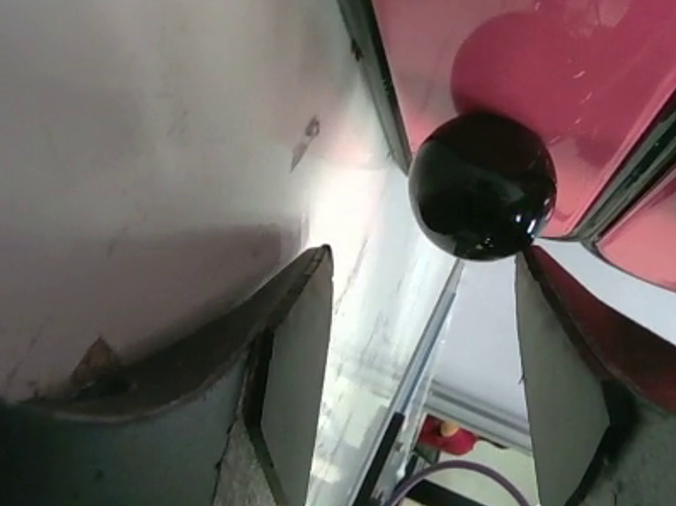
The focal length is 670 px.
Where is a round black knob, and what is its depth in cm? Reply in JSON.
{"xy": [481, 183], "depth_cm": 12.5}
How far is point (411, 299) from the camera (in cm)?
40.0
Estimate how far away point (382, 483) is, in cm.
54.7
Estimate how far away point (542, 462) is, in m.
0.11
